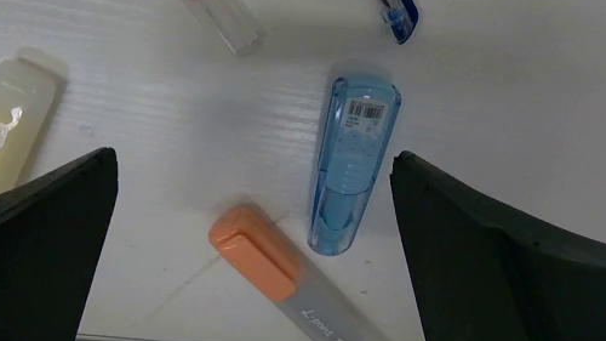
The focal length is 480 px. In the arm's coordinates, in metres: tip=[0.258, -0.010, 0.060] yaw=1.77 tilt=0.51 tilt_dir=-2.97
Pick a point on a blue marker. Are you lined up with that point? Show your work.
Blue marker: pixel (352, 164)
Spot straight below the gripper: (256, 103)
Error right in the image ≈ 0.038 m
Error up in the image ≈ -0.022 m
Image right, in the arm's axes = (cos(yaw), sin(yaw)) = (cos(1.77), sin(1.77)) = (-0.198, 0.980)
Image up, in the arm's axes = (-sin(yaw), cos(yaw)) = (-0.980, -0.198)
Move = error right × image right + error up × image up = 0.038 × (-0.198, 0.980) + (-0.022) × (-0.980, -0.198) = (0.014, 0.042) m
New position = tip + move = (0.258, -0.010) + (0.014, 0.042) = (0.272, 0.032) m
Length of the move = √(0.014² + 0.042²) = 0.044 m
Lined up (within 0.02 m)? 0.044 ≥ 0.02, so no
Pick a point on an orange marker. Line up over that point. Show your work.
Orange marker: pixel (291, 278)
Spot straight below the gripper: (256, 103)
Error right in the image ≈ 0.015 m
Error up in the image ≈ -0.079 m
Image right, in the arm's axes = (cos(yaw), sin(yaw)) = (cos(1.77), sin(1.77)) = (-0.198, 0.980)
Image up, in the arm's axes = (-sin(yaw), cos(yaw)) = (-0.980, -0.198)
Move = error right × image right + error up × image up = 0.015 × (-0.198, 0.980) + (-0.079) × (-0.980, -0.198) = (0.074, 0.030) m
New position = tip + move = (0.258, -0.010) + (0.074, 0.030) = (0.332, 0.020) m
Length of the move = √(0.074² + 0.030²) = 0.080 m
Already lined up (within 0.02 m)? 0.080 ≥ 0.02, so no
